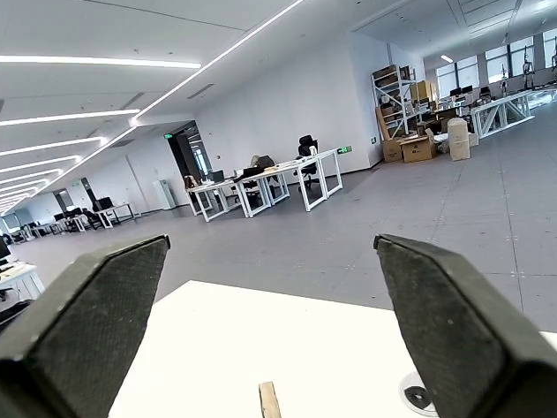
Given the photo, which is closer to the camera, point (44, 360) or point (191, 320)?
point (44, 360)

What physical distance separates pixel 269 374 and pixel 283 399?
1.86 inches

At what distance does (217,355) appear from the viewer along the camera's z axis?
1.413ft

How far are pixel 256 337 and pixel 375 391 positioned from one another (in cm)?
20.9

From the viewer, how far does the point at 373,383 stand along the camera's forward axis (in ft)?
0.994

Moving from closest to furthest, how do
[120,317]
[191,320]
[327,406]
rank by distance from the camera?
1. [120,317]
2. [327,406]
3. [191,320]

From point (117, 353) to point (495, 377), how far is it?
0.083 meters

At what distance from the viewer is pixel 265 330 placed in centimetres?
44.9

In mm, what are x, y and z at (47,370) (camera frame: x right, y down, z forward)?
(-42, 29, 46)

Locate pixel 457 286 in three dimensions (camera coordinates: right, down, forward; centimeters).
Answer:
(4.0, 1.7, 6.0)

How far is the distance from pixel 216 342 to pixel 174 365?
7.8 centimetres

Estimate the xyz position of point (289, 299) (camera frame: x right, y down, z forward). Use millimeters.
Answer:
(22, 175, 509)

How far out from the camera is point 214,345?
0.454 m

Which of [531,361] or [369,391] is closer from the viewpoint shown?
[531,361]

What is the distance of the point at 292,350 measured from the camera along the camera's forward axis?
1.279 ft

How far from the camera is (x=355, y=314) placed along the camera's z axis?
1.371ft

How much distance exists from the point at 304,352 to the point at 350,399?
0.095 metres

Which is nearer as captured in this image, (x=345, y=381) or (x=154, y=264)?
(x=154, y=264)

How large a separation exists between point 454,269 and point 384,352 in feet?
1.101

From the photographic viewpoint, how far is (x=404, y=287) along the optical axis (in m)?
0.079

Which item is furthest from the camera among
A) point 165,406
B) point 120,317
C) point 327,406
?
point 165,406

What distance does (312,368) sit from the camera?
348mm

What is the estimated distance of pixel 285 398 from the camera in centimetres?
32.2
